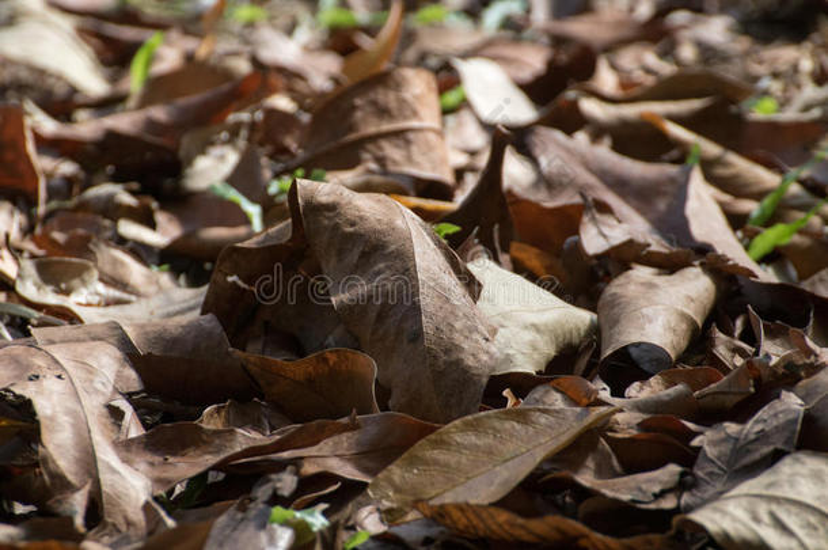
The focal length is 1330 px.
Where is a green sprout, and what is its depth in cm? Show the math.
Pixel: (143, 63)
Endpoints: (130, 93), (156, 31)
Apparent span = sqrt((156 - 130)^2 + (93 - 31)^2) = 67 px
Real span: about 3.7 cm
Distance from the camera = focal length * real span / apparent span = 1330 * 3.7 / 67 = 73.4 cm
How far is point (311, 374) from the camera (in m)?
0.439
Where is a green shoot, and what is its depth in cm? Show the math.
Pixel: (781, 190)
Endpoints: (749, 224), (820, 151)
Apparent span = sqrt((820 - 749)^2 + (224 - 151)^2) = 102 px
Real span: about 4.4 cm
Distance from the camera = focal length * real span / apparent span = 1330 * 4.4 / 102 = 57.4 cm
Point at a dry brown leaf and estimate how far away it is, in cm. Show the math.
Pixel: (373, 295)
Endpoints: (270, 230), (490, 371)
Apparent span = sqrt((490 - 270)^2 + (371 - 230)^2) = 261 px
Real span: about 8.7 cm
Distance from the camera = focal length * real span / apparent span = 1330 * 8.7 / 261 = 44.3 cm
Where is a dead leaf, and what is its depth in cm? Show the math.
Pixel: (479, 456)
Endpoints: (371, 495), (615, 410)
Apparent span = sqrt((615 - 371)^2 + (495 - 410)^2) = 258 px
Real span: about 8.0 cm
Distance from the camera = focal length * real span / apparent span = 1330 * 8.0 / 258 = 41.2 cm
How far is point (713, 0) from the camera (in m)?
0.956
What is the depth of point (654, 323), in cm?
45.6
